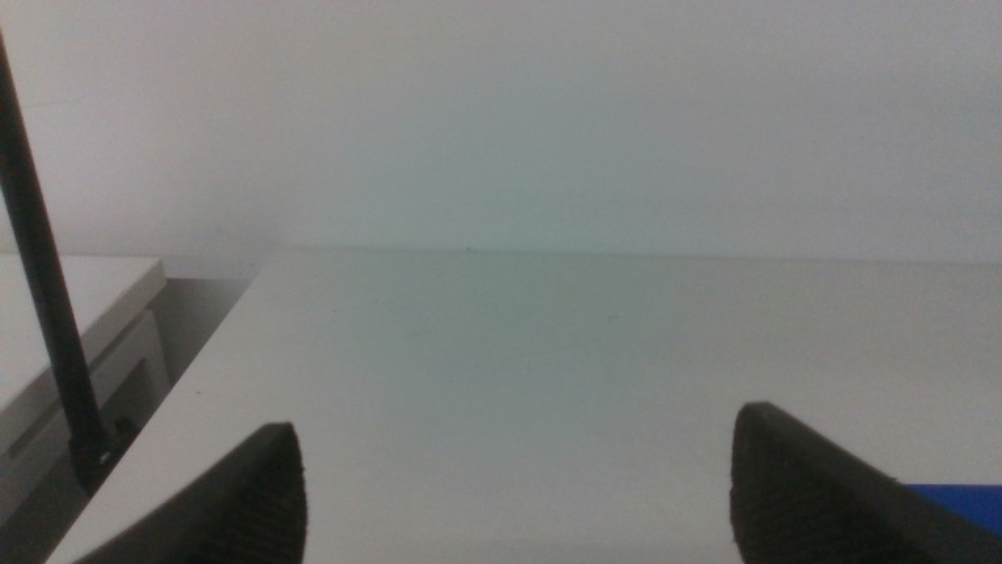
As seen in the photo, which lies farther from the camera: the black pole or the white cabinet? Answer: white cabinet
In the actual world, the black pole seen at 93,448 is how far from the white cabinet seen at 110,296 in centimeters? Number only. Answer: 15.3
